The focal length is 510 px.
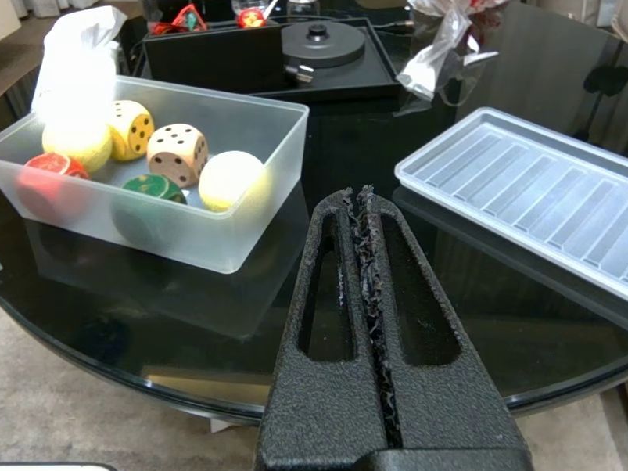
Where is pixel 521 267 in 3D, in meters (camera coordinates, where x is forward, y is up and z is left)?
(0.439, -0.027, -0.175)

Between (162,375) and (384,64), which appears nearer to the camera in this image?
(162,375)

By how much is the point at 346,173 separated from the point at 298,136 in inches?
3.43

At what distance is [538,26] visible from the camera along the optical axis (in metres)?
0.823

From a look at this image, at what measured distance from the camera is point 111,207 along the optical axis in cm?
41.4

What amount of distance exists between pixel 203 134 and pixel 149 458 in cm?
48.7

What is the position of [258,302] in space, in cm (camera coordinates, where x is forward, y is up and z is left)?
(41.1, -5.2, 4.4)

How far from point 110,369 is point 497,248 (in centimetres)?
33.0

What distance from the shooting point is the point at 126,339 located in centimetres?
38.4

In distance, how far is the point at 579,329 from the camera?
39.2 centimetres

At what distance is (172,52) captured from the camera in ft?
1.934

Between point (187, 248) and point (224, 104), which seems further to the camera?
point (224, 104)

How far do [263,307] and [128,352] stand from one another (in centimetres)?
10.4

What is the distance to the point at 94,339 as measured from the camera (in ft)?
1.261

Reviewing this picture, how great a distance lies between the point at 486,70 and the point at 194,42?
0.393 metres

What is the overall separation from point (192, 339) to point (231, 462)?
1.399 ft

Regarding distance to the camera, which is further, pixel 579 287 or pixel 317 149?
pixel 317 149

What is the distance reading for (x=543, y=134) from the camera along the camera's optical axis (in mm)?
561

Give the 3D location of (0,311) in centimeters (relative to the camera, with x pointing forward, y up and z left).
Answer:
(95.3, -14.0, 58.6)

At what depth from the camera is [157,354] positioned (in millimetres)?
376

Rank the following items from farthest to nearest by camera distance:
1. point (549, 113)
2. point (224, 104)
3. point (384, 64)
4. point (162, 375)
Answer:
point (384, 64) → point (549, 113) → point (224, 104) → point (162, 375)

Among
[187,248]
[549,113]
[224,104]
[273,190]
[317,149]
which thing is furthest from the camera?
[549,113]

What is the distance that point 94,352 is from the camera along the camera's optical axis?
0.376m
